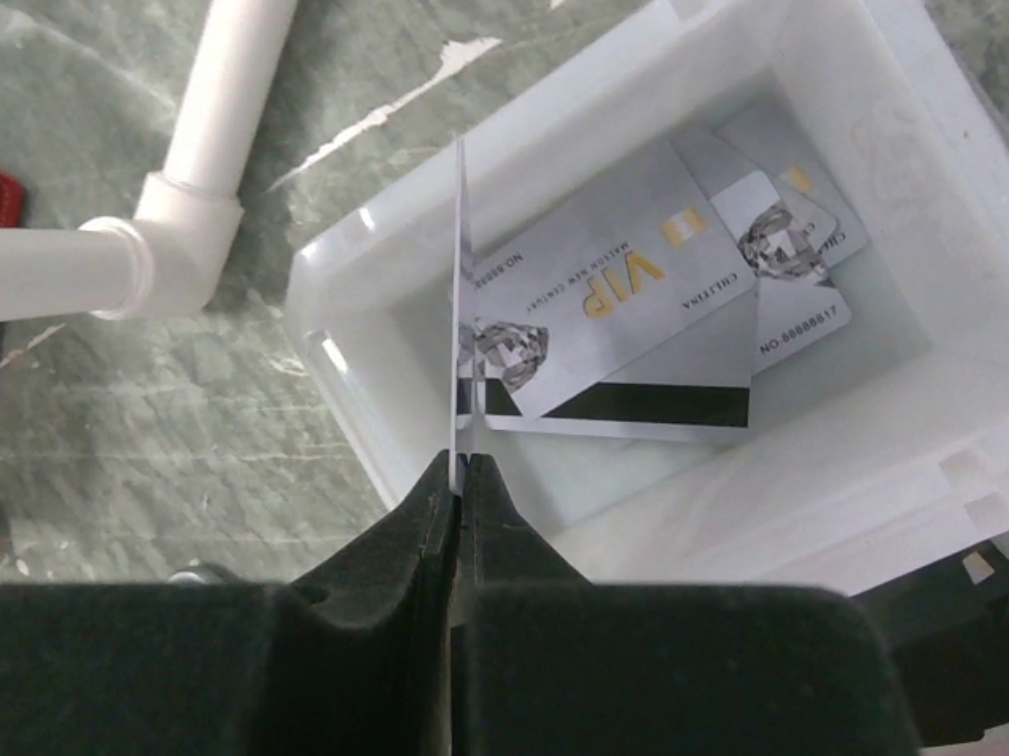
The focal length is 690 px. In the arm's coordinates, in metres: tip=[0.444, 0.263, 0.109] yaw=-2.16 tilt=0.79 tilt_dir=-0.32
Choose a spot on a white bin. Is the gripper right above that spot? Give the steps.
White bin: at (973, 374)
Where the gripper would land: (544, 404)
Offset right in the picture ~ 0.114 m
Offset up in the picture ~ 0.017 m
Picture right, in the arm's axes = (cos(yaw), sin(yaw)) = (cos(-2.16), sin(-2.16)) = (-0.556, -0.831)
Picture up, in the arm's axes = (-sin(yaw), cos(yaw)) = (0.831, -0.556)
Move = offset right * picture right + offset up * picture up = 0.114 * (-0.556, -0.831) + 0.017 * (0.831, -0.556) = (-0.049, -0.104) m
Goal = tip + move = (0.444, 0.263) + (-0.049, -0.104) = (0.395, 0.159) m
Distance to move = sqrt((-0.049)**2 + (-0.104)**2) = 0.115 m
Lined up (within 0.02 m)? 0.115 >= 0.02, so no
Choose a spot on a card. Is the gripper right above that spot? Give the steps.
Card: at (626, 263)
Where the gripper would land: (544, 404)
Offset right in the picture ~ 0.027 m
Offset up in the picture ~ 0.047 m
Picture right, in the arm's axes = (cos(yaw), sin(yaw)) = (cos(-2.16), sin(-2.16)) = (-0.556, -0.831)
Picture up, in the arm's axes = (-sin(yaw), cos(yaw)) = (0.831, -0.556)
Move = offset right * picture right + offset up * picture up = 0.027 * (-0.556, -0.831) + 0.047 * (0.831, -0.556) = (0.024, -0.049) m
Goal = tip + move = (0.444, 0.263) + (0.024, -0.049) = (0.468, 0.214) m
Distance to move = sqrt(0.024**2 + (-0.049)**2) = 0.055 m
Lined up (within 0.02 m)? 0.055 >= 0.02, so no
